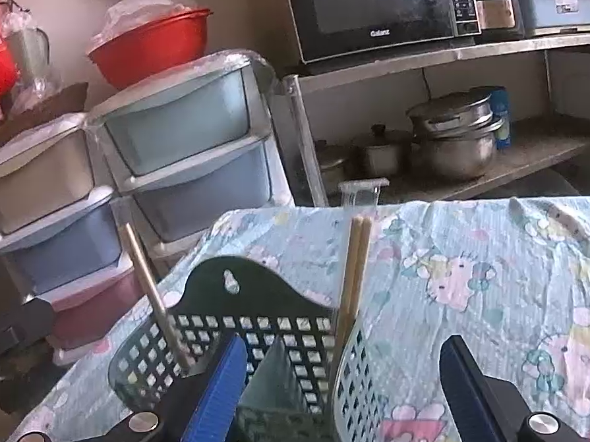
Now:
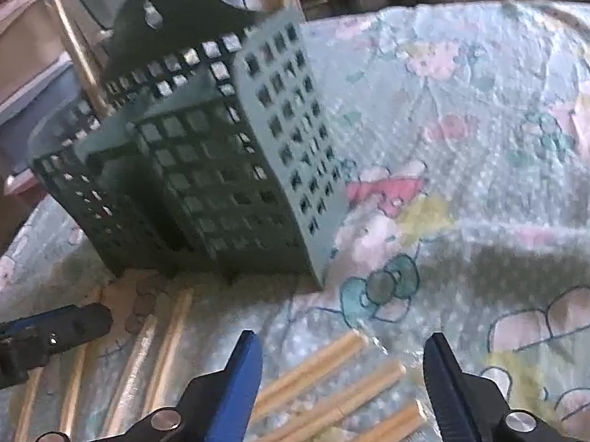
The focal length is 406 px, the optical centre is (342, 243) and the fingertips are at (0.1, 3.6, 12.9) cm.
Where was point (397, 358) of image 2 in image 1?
out of view
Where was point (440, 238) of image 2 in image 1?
out of view
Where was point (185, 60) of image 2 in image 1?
[258, 325]
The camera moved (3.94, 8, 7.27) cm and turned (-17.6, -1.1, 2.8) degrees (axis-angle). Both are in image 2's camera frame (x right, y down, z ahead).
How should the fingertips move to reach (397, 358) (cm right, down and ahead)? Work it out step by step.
Same point in image 1: out of view, so can't triangulate
Depth: about 16.6 cm
Right of the camera: about 2.3 cm
Down from the camera: about 4.9 cm
Offset = (right, down, depth) - fingertips = (2.3, 4.9, 16.6) - (0.1, 3.6, 12.9) = (2.2, 1.3, 3.7) cm
Between the fingers? no
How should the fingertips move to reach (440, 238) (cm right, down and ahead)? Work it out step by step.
Same point in image 1: out of view, so can't triangulate
Depth: about 19.0 cm
Right of the camera = (x - centre x) * depth / focal length = (440 - 342) * 19.0 / 406 = 4.6 cm
Down from the camera = (y - centre y) * depth / focal length = (238 - 243) * 19.0 / 406 = -0.2 cm
Offset = (right, down, depth) - fingertips = (4.6, -0.2, 19.0) - (0.1, 3.6, 12.9) = (4.5, -3.8, 6.1) cm
Between the fingers? no
